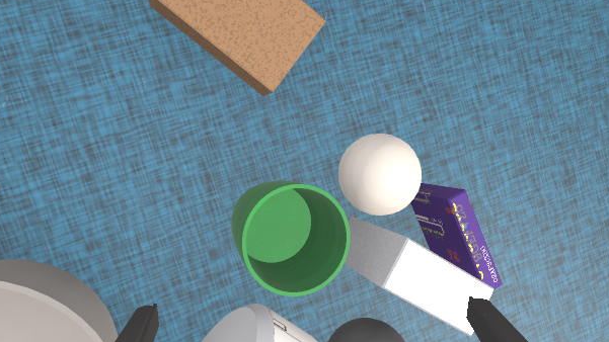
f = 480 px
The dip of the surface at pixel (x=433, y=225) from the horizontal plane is 90 deg.
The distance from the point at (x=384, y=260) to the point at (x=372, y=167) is 41 millimeters.
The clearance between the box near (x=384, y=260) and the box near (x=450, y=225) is 6 millimeters.
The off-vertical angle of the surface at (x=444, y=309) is 90 deg.
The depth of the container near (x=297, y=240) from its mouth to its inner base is 42 millimeters.
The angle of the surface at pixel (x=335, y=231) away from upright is 1 deg.
